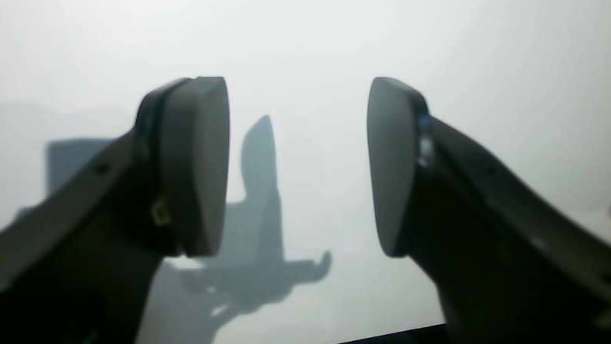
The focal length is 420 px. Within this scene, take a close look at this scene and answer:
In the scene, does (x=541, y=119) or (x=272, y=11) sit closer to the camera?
(x=272, y=11)

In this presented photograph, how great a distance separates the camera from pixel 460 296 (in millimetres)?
78

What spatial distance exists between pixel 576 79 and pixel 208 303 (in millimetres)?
258

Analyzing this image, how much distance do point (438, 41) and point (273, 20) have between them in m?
0.090

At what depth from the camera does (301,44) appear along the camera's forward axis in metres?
0.183

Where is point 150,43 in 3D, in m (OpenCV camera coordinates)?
(-0.060, -0.050, 0.160)

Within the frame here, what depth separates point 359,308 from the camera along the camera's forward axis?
9.60 inches

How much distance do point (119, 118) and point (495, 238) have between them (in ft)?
0.476

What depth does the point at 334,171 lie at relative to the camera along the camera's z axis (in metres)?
0.210

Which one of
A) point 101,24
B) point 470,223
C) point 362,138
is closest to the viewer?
point 470,223

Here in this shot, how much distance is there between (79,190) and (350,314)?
0.196 metres

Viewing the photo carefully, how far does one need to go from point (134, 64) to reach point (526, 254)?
0.490 ft

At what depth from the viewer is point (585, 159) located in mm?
285

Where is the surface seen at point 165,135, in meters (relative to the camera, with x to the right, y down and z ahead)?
(-0.026, -0.007, 0.078)

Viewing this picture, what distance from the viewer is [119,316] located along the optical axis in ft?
0.263

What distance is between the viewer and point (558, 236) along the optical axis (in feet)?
0.201

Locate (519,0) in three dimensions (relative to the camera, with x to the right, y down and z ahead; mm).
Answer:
(121, -97, 225)

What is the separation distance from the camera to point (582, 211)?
11.83 inches

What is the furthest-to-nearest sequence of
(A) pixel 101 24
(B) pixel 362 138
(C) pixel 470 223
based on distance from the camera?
1. (B) pixel 362 138
2. (A) pixel 101 24
3. (C) pixel 470 223

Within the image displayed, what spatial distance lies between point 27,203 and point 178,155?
0.114 metres

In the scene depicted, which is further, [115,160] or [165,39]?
[165,39]

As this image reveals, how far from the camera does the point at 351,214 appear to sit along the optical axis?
222 mm
